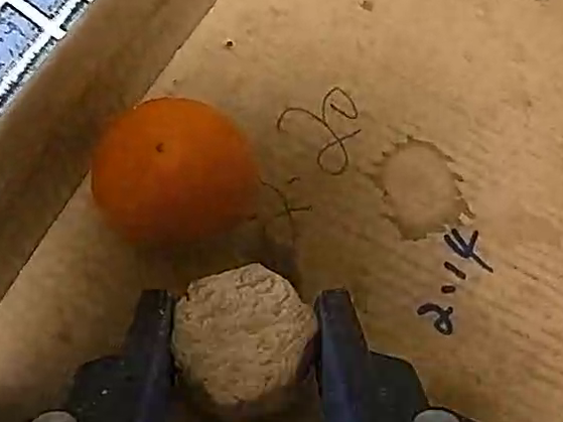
Q: I need the width of the orange near (173,164).
A: 1.3in
Q: Of the cardboard tray near (408,97) and the orange near (173,164), which lies nearer to the camera?
A: The orange
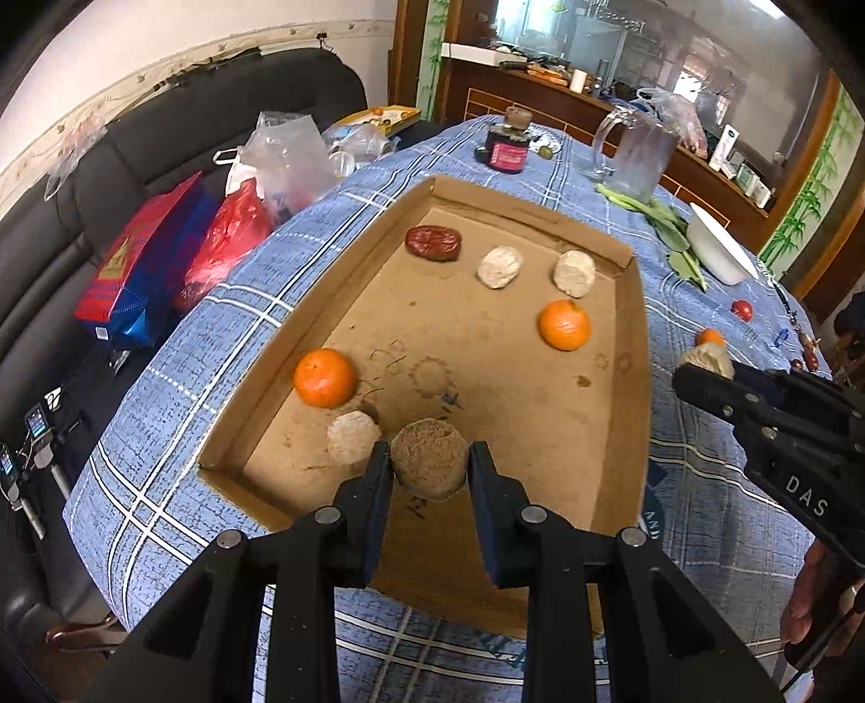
Q: I need the width of the round tan chunk near (427,452).
A: 1.0in
Q: Of the pale round chunk near (574,269) and the round tan chunk near (427,452), which lies nearer to the camera?
A: The round tan chunk
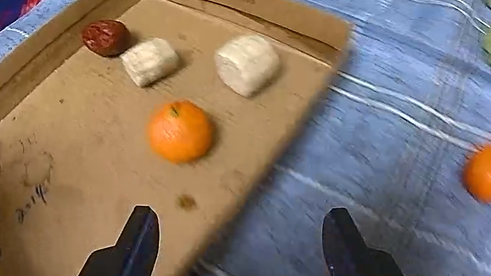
Q: Of the orange near (179,130) and the tray, which lies nearer to the camera?
A: The orange
